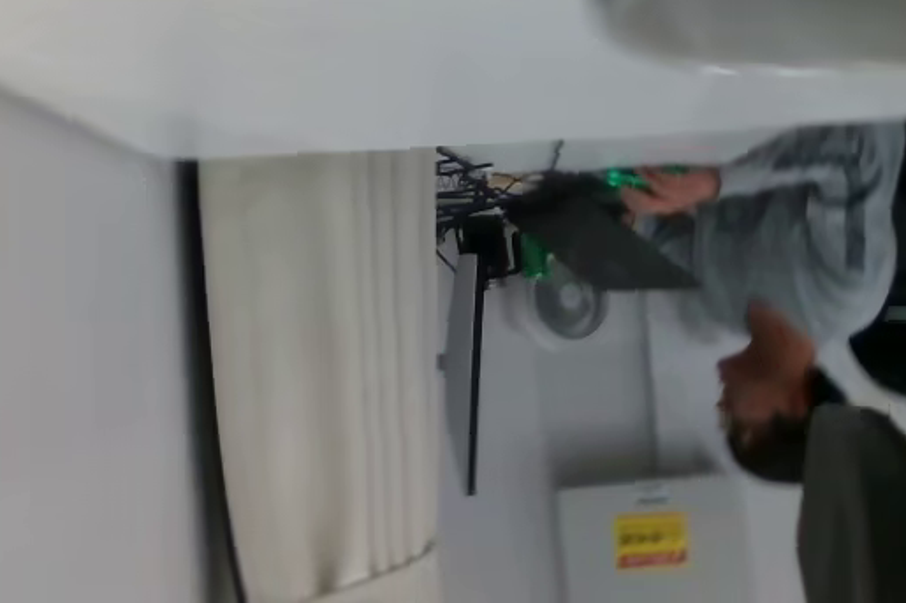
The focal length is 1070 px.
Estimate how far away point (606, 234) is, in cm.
179.8
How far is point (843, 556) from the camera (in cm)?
9.3
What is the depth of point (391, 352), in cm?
84.6
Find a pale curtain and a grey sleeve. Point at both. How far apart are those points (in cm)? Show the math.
Pale curtain: pixel (321, 375), depth ≈ 80.8 cm
Grey sleeve: pixel (787, 236), depth ≈ 187.6 cm
Offset across the image ≈ 62.5 cm
Depth offset = 187.6 − 80.8 = 106.8 cm
Total distance = √(offset across the image² + depth offset²) = √(62.5² + 106.8²) = 123.7 cm
